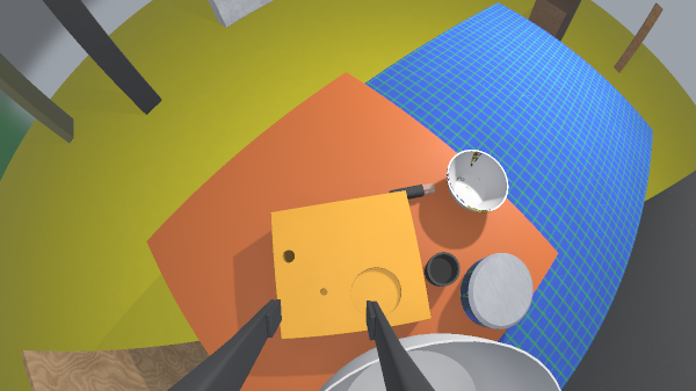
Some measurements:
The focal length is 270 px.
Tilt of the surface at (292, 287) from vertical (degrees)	90 degrees
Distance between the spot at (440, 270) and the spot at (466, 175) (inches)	5in
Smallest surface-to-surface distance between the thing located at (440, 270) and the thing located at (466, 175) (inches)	2in
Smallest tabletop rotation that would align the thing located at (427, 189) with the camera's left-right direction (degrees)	10 degrees
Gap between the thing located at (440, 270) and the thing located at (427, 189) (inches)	3in
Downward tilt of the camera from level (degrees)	67 degrees
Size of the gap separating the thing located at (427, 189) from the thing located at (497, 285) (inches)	4in
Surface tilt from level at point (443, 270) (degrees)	1 degree
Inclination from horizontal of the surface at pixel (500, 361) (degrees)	79 degrees
